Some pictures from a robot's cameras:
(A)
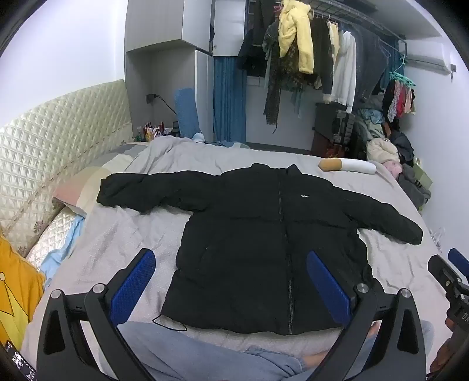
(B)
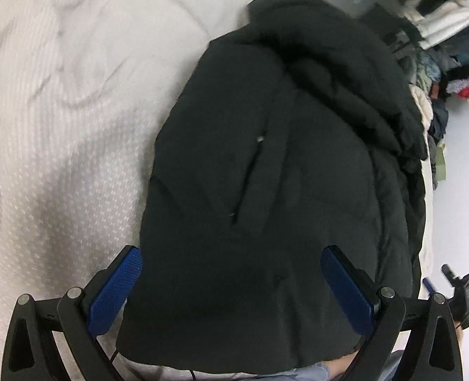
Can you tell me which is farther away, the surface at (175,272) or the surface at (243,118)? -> The surface at (243,118) sits farther back.
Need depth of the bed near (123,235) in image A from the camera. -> It's about 48.8cm away.
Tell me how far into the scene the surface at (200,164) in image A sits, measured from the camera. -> The camera is 92.4cm from the surface at (200,164) in image A.
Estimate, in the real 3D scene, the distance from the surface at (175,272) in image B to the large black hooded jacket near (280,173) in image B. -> 12.5cm
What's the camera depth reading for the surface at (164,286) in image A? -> The camera is 39.2cm from the surface at (164,286) in image A.
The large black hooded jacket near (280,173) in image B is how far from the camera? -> Close to 19.6cm.
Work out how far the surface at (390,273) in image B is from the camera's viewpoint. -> It's roughly 24.0cm from the lens.
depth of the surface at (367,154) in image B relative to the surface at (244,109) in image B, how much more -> Estimated 8.5cm.
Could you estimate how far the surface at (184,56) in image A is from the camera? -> The depth is 116.1cm.
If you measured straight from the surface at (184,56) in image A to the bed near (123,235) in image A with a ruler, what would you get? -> Somewhere around 148.1cm.
